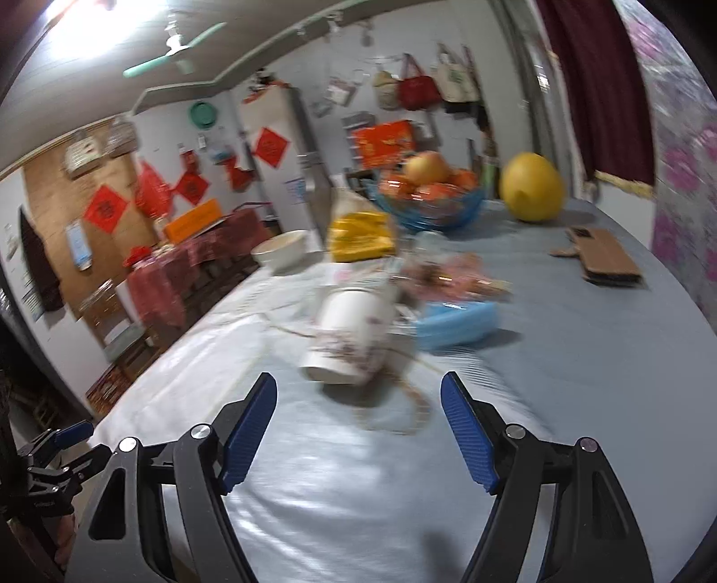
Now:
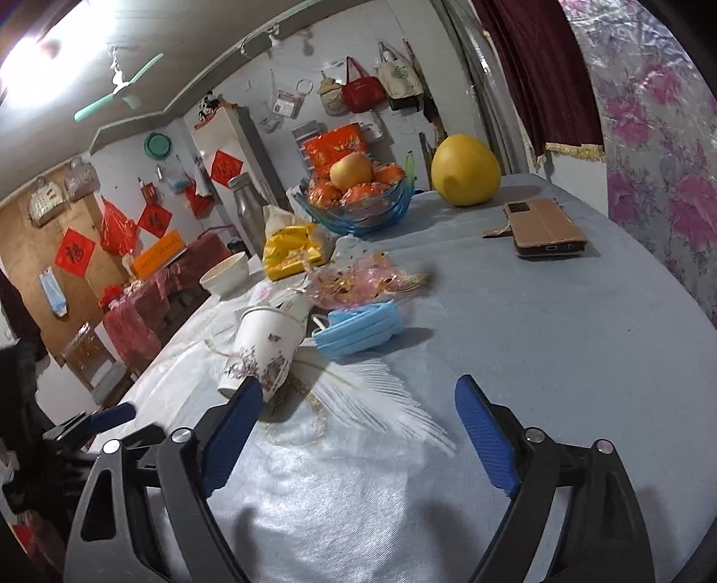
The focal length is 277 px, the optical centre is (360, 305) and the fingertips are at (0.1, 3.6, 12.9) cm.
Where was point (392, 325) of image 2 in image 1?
[486, 324]
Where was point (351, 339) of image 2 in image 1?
[448, 332]
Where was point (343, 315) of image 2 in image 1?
[441, 307]
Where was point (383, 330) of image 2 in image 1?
[478, 328]
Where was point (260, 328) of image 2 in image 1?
[356, 308]
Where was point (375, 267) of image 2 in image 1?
[464, 267]
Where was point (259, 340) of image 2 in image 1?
[357, 320]
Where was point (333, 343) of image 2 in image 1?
[431, 334]
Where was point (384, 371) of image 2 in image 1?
[480, 366]
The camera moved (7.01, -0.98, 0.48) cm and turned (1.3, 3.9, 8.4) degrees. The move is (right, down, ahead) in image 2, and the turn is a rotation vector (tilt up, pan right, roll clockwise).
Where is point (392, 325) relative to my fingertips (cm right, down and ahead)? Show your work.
Same point in image 1: (486, 324)
Lens distortion: too large to triangulate
Estimated depth ≈ 22.2 cm
Right of the camera = (x - centre x) × depth / focal length = (392 - 360) × 22.2 / 277 = 2.6 cm
Down from the camera = (y - centre y) × depth / focal length = (325 - 305) × 22.2 / 277 = 1.6 cm
Offset = (right, down, depth) - fingertips = (2.6, 1.6, 22.2) - (0.1, 3.6, 12.9) = (2.5, -2.0, 9.3) cm
Would closing now pinch that exact spot? no
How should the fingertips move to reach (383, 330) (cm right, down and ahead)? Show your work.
Same point in image 1: (478, 328)
Lens distortion: too large to triangulate
Estimated depth ≈ 22.1 cm
Right of the camera = (x - centre x) × depth / focal length = (383 - 360) × 22.1 / 277 = 1.8 cm
Down from the camera = (y - centre y) × depth / focal length = (330 - 305) × 22.1 / 277 = 2.0 cm
Offset = (right, down, depth) - fingertips = (1.8, 2.0, 22.1) - (0.1, 3.6, 12.9) = (1.7, -1.6, 9.2) cm
Would closing now pinch that exact spot? no
